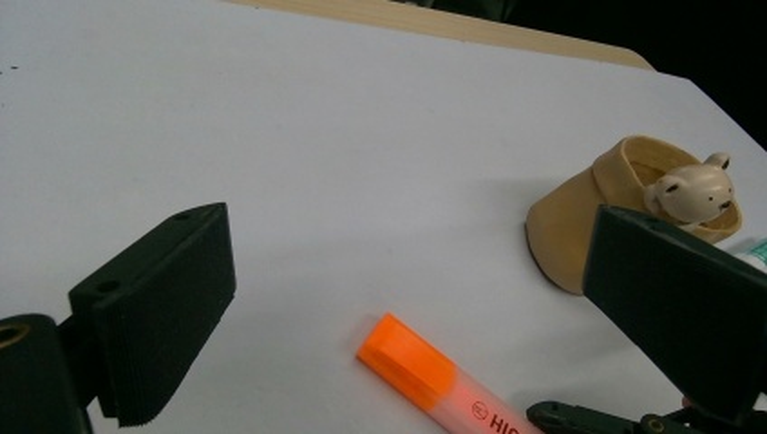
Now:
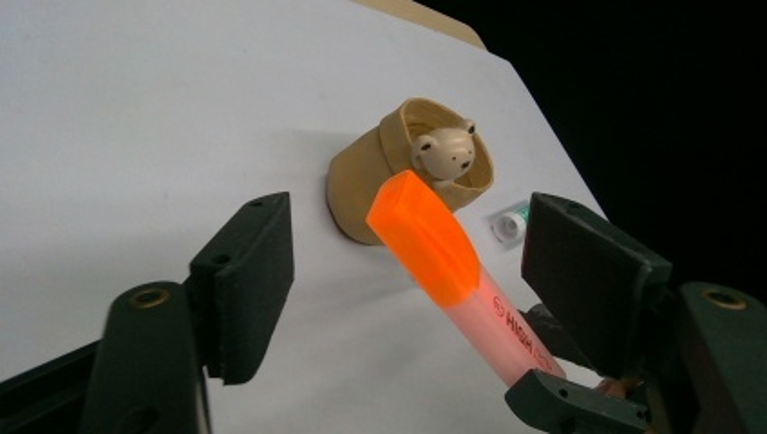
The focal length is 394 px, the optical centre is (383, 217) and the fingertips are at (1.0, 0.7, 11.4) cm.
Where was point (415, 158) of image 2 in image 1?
[650, 201]
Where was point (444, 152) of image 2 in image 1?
[695, 193]
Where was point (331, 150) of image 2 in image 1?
[529, 197]
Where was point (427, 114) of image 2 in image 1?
[641, 151]
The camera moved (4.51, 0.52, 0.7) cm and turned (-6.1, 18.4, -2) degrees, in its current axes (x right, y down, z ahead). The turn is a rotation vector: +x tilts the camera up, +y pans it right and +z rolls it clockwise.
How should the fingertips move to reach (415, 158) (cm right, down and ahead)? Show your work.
Same point in image 1: (650, 201)
Lens distortion: small
Without the rotation = (650, 201) rotated by (6.1, -18.4, 2) degrees = (496, 170)
Parallax in x = 496 - 415 = 81 px
Pixels from centre = 496 - 383 = 113 px
Depth = (focal length * move right - pixels from centre * move ahead) / parallax = (394 * 4.51 - 113 * 0.7) / 81 = (1776.94 - 79.1) / 81 = 1697.84 / 81 = 21.0 cm
Right of the camera = (x - centre x) * depth / focal length = (415 - 383) * 21.0 / 394 = 1.7 cm
Down from the camera = (y - centre y) * depth / focal length = (158 - 217) * 21.0 / 394 = -3.1 cm
Offset = (right, down, depth) - fingertips = (1.7, -3.1, 21.0) - (1.0, 0.7, 11.4) = (0.7, -3.8, 9.6) cm
Between the fingers? no
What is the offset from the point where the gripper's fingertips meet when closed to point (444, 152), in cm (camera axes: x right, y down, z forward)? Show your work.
Same point in image 1: (695, 193)
Lens distortion: small
Without the rotation = (695, 193) rotated by (6.1, -18.4, 2) degrees = (529, 165)
Parallax in x = 529 - 444 = 85 px
Pixels from centre = 529 - 383 = 146 px
Depth = (focal length * move right - pixels from centre * move ahead) / parallax = (394 * 4.51 - 146 * 0.7) / 85 = (1776.94 - 102.2) / 85 = 1674.74 / 85 = 19.7 cm
Right of the camera = (x - centre x) * depth / focal length = (444 - 383) * 19.7 / 394 = 3.1 cm
Down from the camera = (y - centre y) * depth / focal length = (152 - 217) * 19.7 / 394 = -3.2 cm
Offset = (right, down, depth) - fingertips = (3.1, -3.2, 19.7) - (1.0, 0.7, 11.4) = (2.1, -3.9, 8.3) cm
Between the fingers? no
